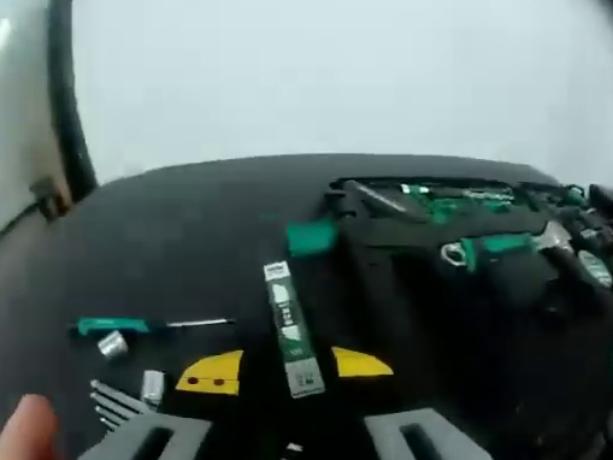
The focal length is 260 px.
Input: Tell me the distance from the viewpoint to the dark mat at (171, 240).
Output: 22.9 centimeters.
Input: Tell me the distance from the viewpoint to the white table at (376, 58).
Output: 39.8 centimeters.
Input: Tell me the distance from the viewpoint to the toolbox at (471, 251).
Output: 15.1 centimeters.
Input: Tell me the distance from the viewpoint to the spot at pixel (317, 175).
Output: 36.6 centimeters.
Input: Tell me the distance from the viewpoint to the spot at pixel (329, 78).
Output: 41.5 centimeters.
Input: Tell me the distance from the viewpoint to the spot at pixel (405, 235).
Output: 16.7 centimeters.
